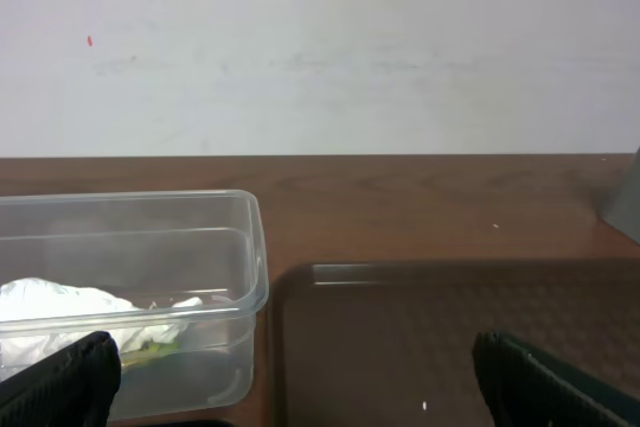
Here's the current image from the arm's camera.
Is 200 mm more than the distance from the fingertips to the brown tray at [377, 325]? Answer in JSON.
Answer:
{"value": false}
